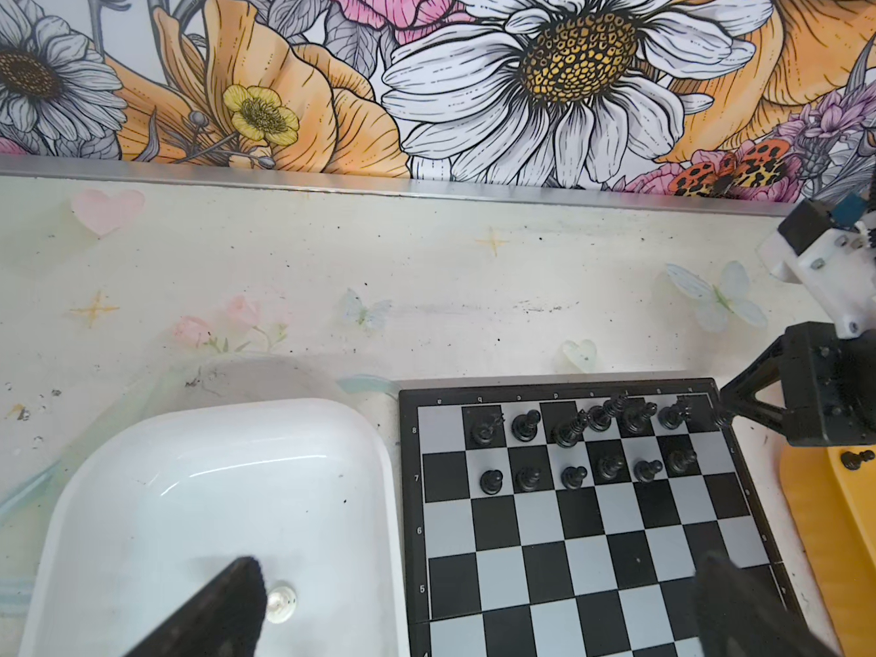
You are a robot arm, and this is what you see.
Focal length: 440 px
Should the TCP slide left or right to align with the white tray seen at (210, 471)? For the white tray seen at (210, 471), it's left.
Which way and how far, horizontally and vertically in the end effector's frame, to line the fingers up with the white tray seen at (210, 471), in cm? Go 17.6cm left and 12.0cm down.
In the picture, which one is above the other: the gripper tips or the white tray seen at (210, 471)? The white tray seen at (210, 471) appears above the gripper tips in the picture.
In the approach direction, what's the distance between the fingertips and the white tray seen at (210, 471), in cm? Approx. 16.3cm.
